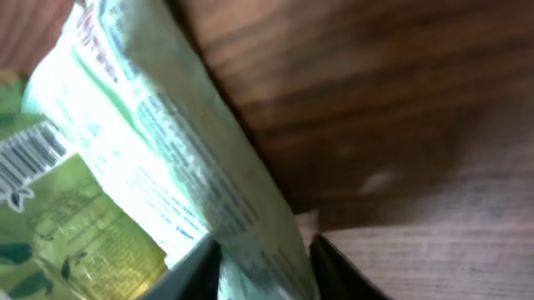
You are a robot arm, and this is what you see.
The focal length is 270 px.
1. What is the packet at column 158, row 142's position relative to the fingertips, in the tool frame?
left: 1.2 in, up: 1.6 in and back: 0.1 in
